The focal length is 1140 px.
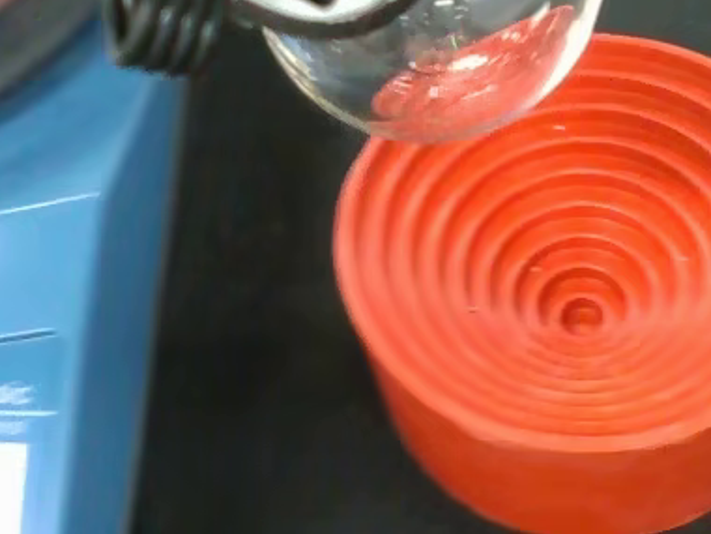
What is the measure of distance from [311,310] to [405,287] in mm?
55

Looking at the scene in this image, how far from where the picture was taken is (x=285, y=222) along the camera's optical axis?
0.291 meters

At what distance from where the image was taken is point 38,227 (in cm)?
22.5

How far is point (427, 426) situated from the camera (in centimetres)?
21.9

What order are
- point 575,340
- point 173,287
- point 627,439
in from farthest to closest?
point 173,287 > point 575,340 > point 627,439

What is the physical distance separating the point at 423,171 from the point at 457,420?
5.7 centimetres

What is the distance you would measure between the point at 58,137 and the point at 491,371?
10.0 cm

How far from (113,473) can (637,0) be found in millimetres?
188

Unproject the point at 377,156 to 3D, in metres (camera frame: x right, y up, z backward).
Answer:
(0.004, 0.023, -0.235)

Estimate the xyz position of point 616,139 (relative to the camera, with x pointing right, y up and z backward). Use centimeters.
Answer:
(5.6, 2.7, -24.2)

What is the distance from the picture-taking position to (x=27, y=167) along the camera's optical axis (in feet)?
0.771

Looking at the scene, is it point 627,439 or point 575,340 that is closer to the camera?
point 627,439

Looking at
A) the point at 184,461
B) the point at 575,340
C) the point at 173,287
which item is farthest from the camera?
the point at 173,287

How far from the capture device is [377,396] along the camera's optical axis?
0.853ft

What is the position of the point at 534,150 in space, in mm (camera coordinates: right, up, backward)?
(38, 25, -243)

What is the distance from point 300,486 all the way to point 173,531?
0.029m

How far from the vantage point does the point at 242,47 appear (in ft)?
1.061

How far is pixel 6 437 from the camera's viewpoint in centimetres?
20.8

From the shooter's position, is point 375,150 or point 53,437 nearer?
point 53,437

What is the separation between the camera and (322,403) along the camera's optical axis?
10.30 inches

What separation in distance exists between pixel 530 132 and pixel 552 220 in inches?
0.77

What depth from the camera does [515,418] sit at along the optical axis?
210mm

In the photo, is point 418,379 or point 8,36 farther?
point 8,36
